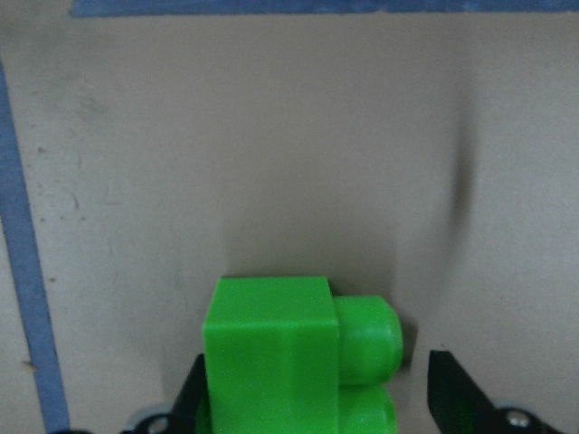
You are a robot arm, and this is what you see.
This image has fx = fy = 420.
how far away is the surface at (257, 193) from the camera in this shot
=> 137 millimetres
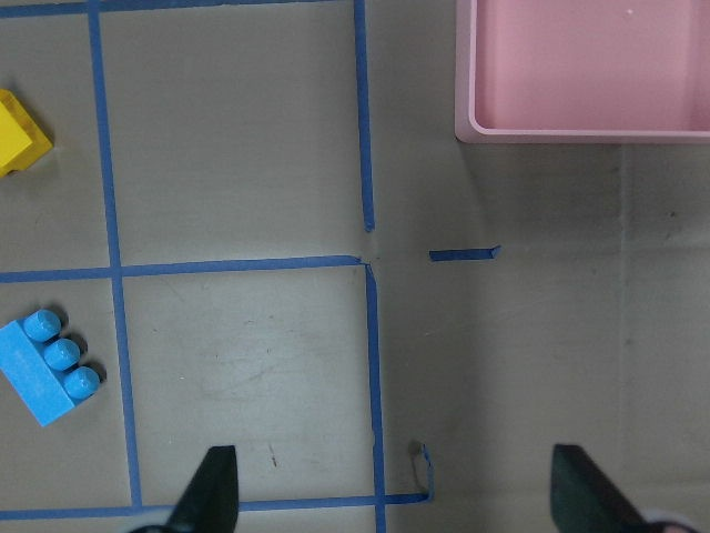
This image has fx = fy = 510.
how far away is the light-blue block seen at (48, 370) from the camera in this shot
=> 464 millimetres
